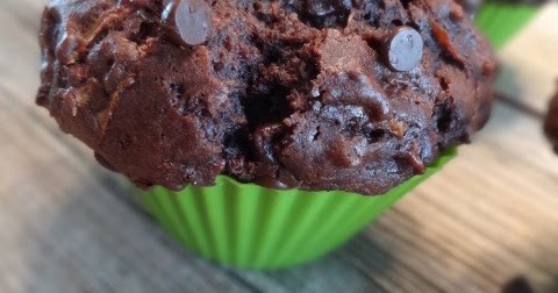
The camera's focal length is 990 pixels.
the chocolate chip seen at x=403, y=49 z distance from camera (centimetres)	18.1
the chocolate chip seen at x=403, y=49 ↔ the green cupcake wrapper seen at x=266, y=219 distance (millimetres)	46
